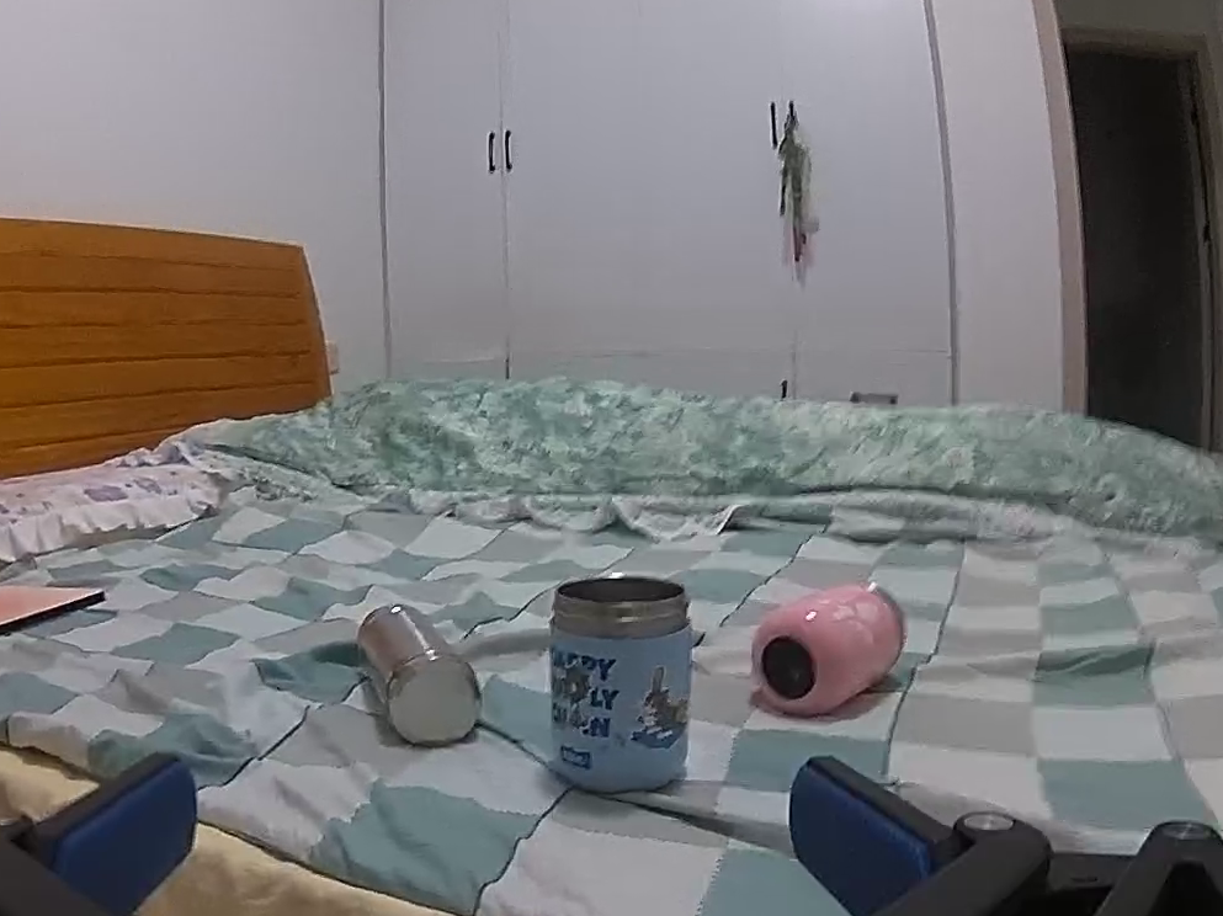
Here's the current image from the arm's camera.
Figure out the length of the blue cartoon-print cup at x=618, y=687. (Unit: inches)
About 5.2 inches, I think.

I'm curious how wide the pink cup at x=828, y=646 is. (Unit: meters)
Approximately 0.084 meters.

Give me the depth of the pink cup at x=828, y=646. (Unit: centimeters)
The camera is 59.0 centimeters from the pink cup at x=828, y=646.

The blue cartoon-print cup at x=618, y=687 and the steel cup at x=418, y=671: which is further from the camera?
That would be the steel cup.

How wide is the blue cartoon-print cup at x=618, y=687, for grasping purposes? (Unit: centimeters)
I'd say 7.9 centimeters.

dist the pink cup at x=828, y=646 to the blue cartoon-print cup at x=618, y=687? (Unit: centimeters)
roughly 18.7 centimeters

